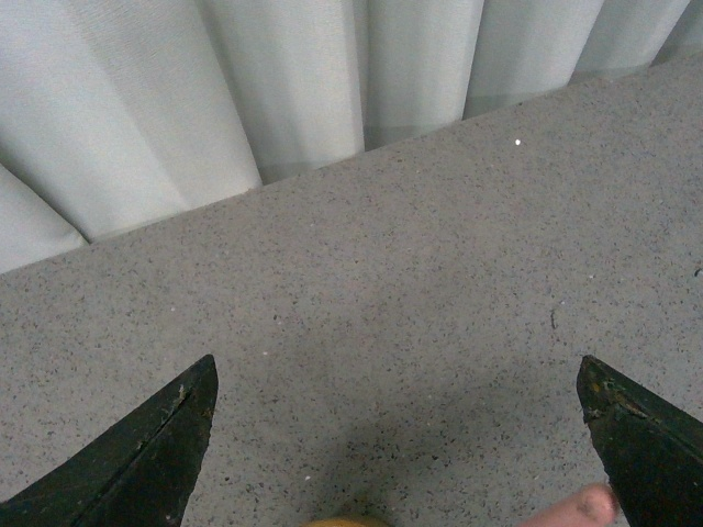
(1) which one is more distant the spot at pixel (181,332) or the spot at pixel (56,94)
Solution: the spot at pixel (181,332)
(2) Say how much deeper the spot at pixel (462,340) sits than the spot at pixel (644,404).
Solution: 24.4cm
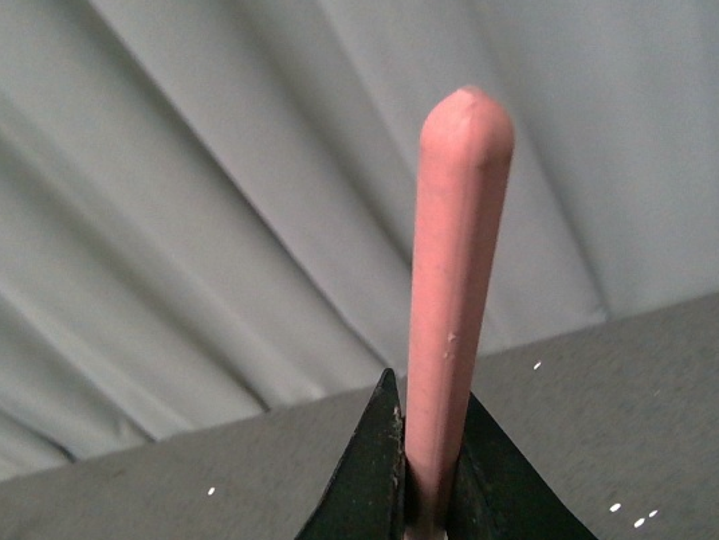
(3) which one is more distant the spot at pixel (290,199) or the spot at pixel (132,537)
Solution: the spot at pixel (132,537)
